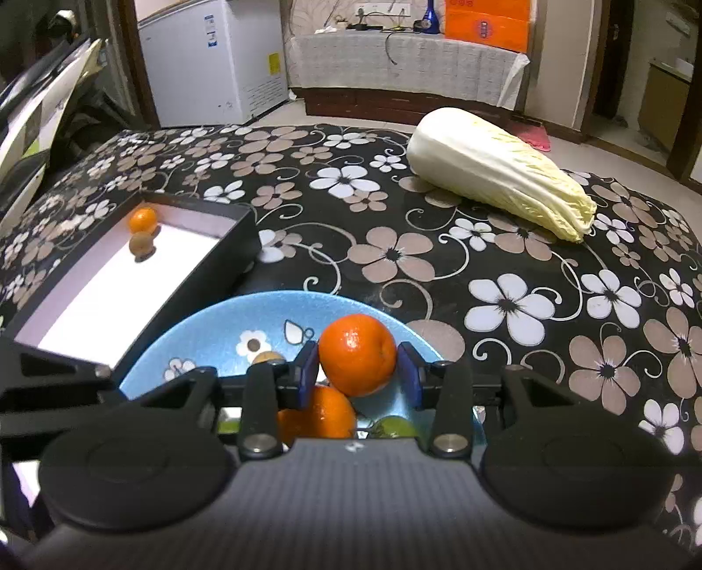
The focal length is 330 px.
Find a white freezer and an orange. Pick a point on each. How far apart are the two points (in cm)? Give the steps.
White freezer: at (213, 56), depth ≈ 140.6 cm
Orange: at (356, 347), depth ≈ 12.9 cm
Offset in the image plane ≈ 146.3 cm
Depth offset = 140.6 - 12.9 = 127.7 cm
Total distance = √(offset in the image plane² + depth offset²) = √(146.3² + 127.7²) = 194.2 cm
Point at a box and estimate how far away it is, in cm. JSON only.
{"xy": [464, 24], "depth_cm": 114.9}
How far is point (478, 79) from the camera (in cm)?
129.8
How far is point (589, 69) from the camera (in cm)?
125.1
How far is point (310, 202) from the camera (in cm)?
32.5
